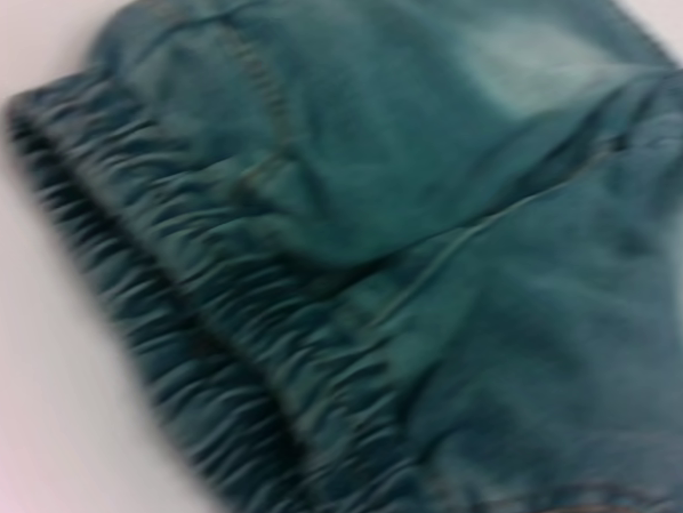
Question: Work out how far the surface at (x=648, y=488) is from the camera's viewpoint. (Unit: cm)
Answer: 28.2 cm

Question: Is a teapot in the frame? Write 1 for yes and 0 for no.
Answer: 0

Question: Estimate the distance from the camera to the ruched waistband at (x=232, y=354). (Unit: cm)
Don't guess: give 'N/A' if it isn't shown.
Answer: 22.5 cm

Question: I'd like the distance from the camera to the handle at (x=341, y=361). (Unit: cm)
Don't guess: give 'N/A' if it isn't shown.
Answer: N/A

